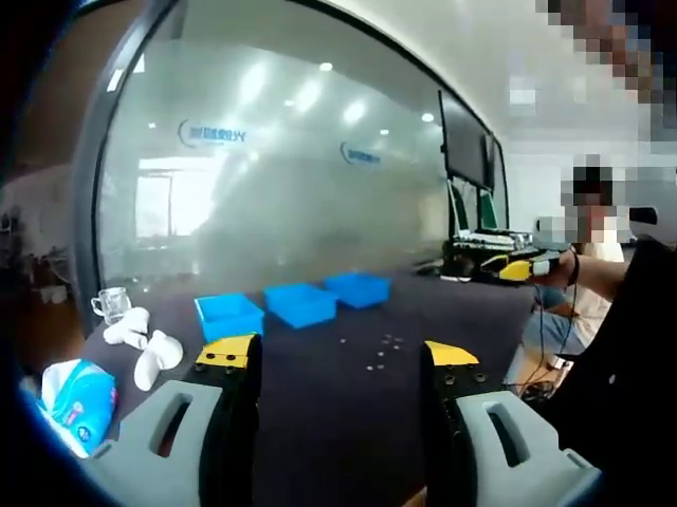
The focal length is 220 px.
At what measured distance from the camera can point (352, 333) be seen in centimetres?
42.8

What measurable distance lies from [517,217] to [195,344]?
367.8 centimetres

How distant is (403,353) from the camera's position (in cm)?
33.5

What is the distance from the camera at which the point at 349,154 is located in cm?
90.5

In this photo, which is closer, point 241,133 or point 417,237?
point 241,133

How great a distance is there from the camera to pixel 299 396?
23.4 cm

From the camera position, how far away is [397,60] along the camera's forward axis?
1087 millimetres

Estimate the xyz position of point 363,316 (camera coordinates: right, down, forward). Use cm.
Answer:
(4.3, 16.7, 51.5)

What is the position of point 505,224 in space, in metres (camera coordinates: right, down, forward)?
(2.406, -0.321, 2.767)

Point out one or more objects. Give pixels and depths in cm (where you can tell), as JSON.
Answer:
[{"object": "glass cup", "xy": [110, 304]}, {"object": "blue-and-white packet", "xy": [79, 393]}, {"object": "dark table", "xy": [349, 412], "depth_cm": 20.6}]

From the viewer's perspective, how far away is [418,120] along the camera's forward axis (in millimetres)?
1211

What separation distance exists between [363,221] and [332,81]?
664 mm

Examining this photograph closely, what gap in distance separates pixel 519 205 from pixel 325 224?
3.164 m

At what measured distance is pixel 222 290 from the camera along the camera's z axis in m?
0.642

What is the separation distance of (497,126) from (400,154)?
2244 millimetres

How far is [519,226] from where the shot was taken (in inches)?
101.64

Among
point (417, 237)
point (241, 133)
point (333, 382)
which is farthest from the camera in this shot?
point (417, 237)

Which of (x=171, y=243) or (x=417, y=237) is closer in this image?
(x=171, y=243)
